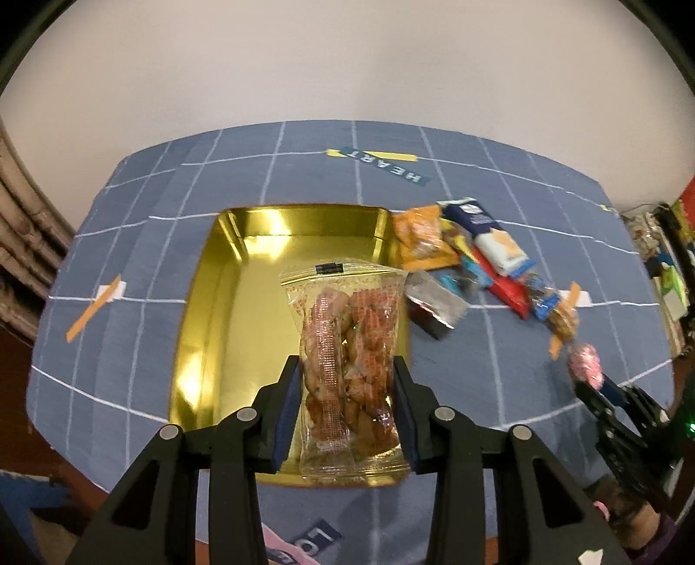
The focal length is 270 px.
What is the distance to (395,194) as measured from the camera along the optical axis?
1.076ft

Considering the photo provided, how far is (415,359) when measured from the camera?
23.3 cm

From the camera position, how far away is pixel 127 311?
0.779 feet

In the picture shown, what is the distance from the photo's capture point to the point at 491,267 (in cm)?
26.2

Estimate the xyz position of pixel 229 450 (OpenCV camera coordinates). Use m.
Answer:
(-0.033, 0.044, 0.061)

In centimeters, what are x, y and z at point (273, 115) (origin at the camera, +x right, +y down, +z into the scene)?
(-13.4, -33.2, 40.2)

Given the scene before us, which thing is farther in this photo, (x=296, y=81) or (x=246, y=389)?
(x=296, y=81)

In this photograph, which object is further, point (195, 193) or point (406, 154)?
point (406, 154)

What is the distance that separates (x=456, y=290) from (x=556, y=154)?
52.8 cm

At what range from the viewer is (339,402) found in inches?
4.19

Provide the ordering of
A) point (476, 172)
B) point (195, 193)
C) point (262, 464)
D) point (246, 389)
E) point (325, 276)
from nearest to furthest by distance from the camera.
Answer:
1. point (262, 464)
2. point (325, 276)
3. point (246, 389)
4. point (195, 193)
5. point (476, 172)

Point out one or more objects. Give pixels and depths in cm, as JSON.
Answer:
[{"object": "open gold tin", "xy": [225, 330], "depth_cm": 23.7}]

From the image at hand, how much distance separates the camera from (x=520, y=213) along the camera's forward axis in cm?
33.0

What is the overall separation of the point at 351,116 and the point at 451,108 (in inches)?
7.40

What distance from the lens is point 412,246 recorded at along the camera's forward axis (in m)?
0.27

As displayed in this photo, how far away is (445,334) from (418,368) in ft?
0.13

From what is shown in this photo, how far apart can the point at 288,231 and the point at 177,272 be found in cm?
14.2

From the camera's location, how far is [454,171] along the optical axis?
36.1 centimetres
